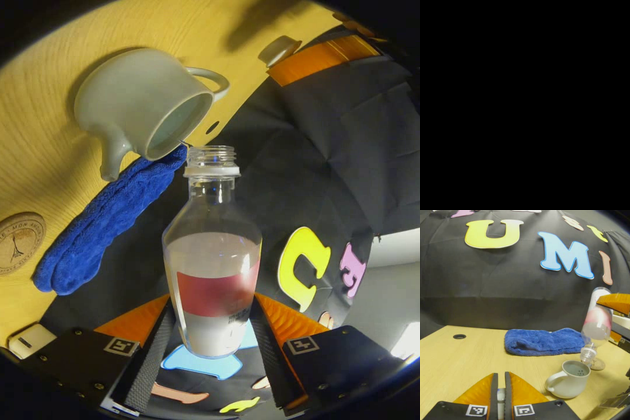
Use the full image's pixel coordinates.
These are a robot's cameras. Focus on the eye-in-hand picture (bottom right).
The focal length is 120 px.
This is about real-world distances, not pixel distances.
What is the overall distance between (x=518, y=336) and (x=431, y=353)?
0.347 meters

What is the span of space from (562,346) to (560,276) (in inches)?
17.35

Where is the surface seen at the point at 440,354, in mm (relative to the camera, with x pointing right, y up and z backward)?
(-267, -143, -276)

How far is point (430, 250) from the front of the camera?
1.280 feet

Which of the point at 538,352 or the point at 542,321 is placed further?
the point at 542,321

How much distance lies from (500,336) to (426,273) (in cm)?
57.3

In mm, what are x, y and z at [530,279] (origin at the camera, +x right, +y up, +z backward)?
(34, 213, -593)

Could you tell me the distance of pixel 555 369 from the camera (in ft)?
0.968

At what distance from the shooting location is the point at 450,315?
1.776ft

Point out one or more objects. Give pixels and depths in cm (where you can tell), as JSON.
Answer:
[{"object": "round cork coaster", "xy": [597, 365]}, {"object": "folded blue towel", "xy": [543, 341], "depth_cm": 41.9}, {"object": "wooden table", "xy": [442, 364], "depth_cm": 22.8}, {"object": "clear water bottle", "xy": [595, 323]}, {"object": "small white teapot lid", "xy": [501, 397]}]

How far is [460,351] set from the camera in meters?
0.323

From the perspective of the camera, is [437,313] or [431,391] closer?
[431,391]

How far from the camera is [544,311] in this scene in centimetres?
63.4

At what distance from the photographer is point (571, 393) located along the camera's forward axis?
163 millimetres

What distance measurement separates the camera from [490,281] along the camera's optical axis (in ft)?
1.813

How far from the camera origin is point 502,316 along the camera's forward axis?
0.598m

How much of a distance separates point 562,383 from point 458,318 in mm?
603

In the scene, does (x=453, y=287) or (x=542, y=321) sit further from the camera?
(x=542, y=321)
